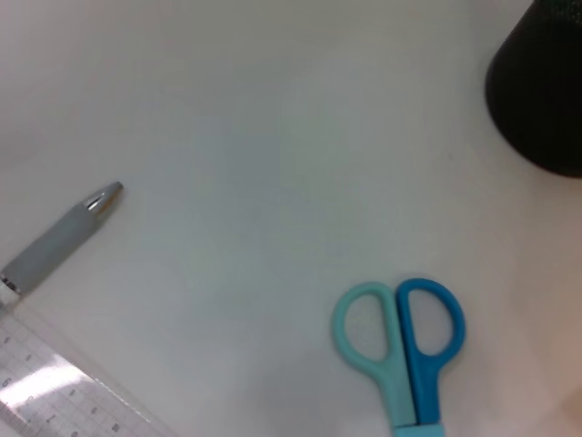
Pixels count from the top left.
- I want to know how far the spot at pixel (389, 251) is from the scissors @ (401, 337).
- 3.5 cm
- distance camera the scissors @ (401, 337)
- 21.7 cm
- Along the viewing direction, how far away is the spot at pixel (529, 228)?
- 23.8 cm
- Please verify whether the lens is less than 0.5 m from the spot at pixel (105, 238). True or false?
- true
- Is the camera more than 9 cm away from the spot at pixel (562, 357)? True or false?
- true
